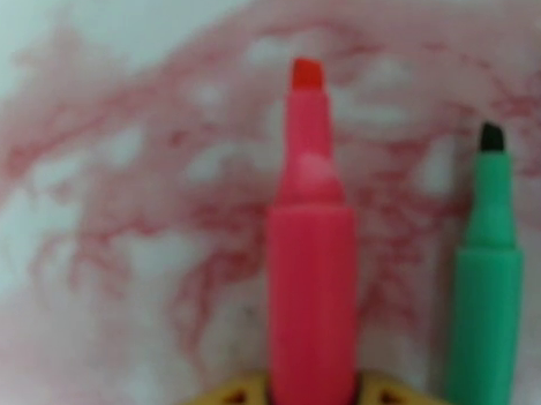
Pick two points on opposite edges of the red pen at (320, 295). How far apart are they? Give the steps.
Actual size ≈ 1.4 cm
Endpoints: (270, 295), (355, 295)
Size in the image = 355 - 270 = 85 px
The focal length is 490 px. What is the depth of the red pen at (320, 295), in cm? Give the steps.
Distance from the camera = focal length * actual size / size in the image = 490 * 1.4 / 85 = 8.1 cm
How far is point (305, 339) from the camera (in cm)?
7.3
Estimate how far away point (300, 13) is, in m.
0.10
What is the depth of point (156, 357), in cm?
9.5
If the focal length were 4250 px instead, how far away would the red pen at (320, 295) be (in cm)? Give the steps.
Distance from the camera = focal length * actual size / size in the image = 4250 * 1.4 / 85 = 70.0 cm
